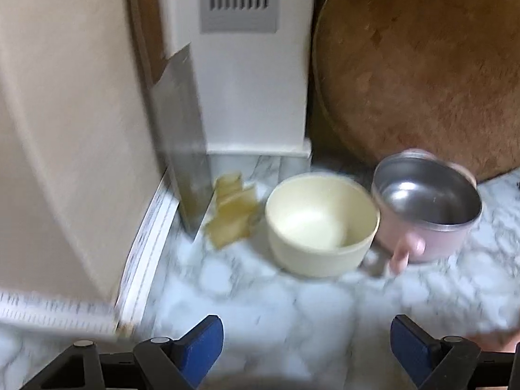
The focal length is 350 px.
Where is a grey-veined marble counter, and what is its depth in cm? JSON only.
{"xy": [312, 309], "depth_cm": 33.3}
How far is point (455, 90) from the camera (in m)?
0.362
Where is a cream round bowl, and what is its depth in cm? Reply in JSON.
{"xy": [321, 225], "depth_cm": 41.1}
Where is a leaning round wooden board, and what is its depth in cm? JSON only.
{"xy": [452, 51], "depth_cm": 32.2}
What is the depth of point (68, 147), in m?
0.167
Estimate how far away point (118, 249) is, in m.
0.248
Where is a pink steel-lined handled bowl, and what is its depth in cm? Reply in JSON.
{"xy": [426, 210], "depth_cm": 40.4}
